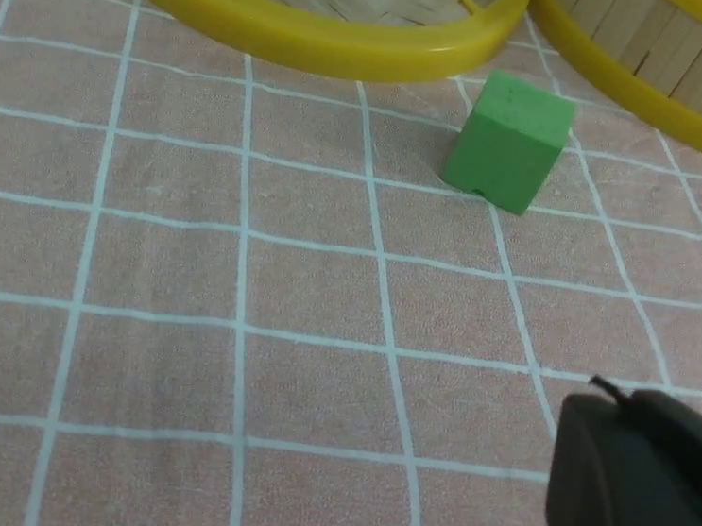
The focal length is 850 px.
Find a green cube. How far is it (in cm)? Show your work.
Pixel: (508, 142)
Endpoints: (483, 197), (538, 88)
Span in pixels = √((538 − 483)² + (197 − 88)²) = 122 px
Real span ≈ 4.6 cm
Distance from the camera = focal length × real span / span in pixels = 850 × 4.6 / 122 = 32.0 cm
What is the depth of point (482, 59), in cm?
39.5
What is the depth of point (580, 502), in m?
0.101
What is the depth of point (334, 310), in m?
0.273
